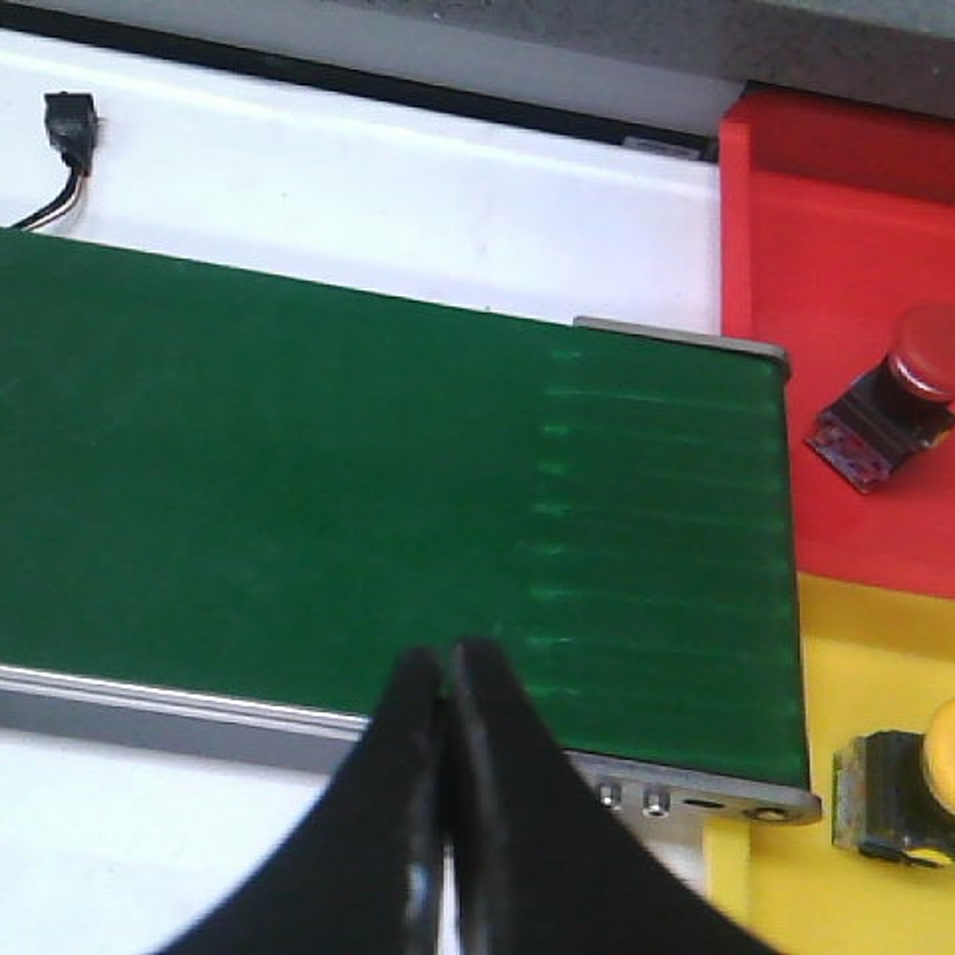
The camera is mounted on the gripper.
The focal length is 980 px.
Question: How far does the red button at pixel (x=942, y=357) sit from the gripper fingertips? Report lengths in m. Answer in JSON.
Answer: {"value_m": 0.295}

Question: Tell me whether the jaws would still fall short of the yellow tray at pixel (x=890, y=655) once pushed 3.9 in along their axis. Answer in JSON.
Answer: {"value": true}

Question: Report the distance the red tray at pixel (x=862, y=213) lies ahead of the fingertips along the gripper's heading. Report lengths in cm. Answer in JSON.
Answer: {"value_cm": 40.1}

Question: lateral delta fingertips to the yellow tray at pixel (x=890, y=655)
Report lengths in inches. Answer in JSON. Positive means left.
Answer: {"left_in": -6.4}

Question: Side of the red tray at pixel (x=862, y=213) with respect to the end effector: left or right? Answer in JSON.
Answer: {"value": "right"}

